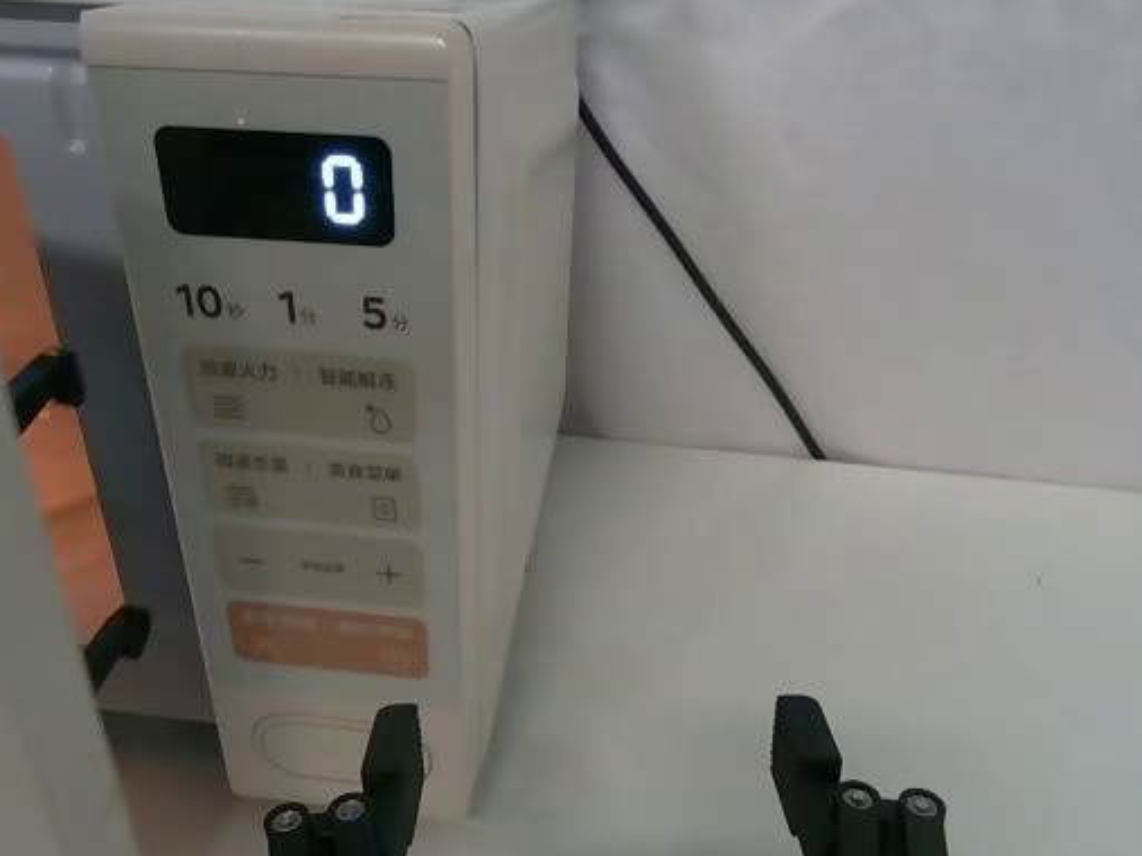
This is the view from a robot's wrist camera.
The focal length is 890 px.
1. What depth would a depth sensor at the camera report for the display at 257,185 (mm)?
approx. 193 millimetres
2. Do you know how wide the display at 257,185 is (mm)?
approx. 22 millimetres
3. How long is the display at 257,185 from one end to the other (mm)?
approx. 52 millimetres
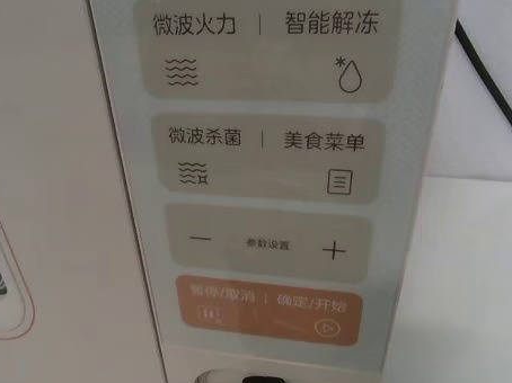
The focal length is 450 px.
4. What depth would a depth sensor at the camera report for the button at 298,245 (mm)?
approx. 125 millimetres
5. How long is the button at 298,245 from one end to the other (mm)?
approx. 58 millimetres
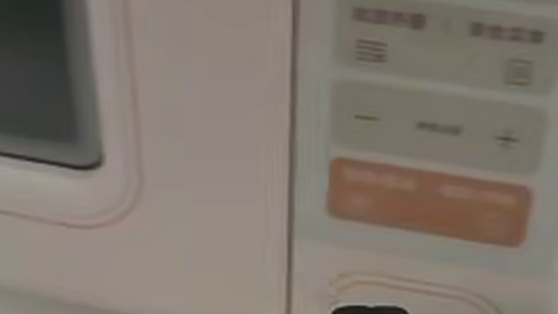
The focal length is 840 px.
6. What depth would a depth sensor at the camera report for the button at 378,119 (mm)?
approx. 232 millimetres
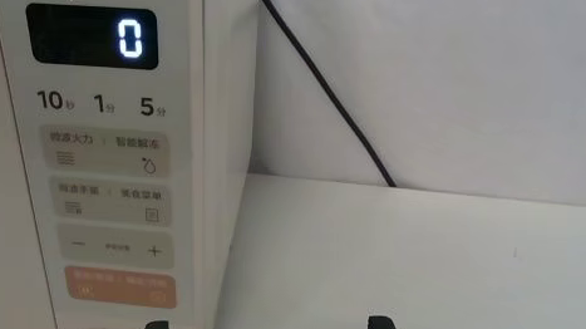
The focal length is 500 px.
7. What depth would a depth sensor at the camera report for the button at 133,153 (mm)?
approx. 217 millimetres
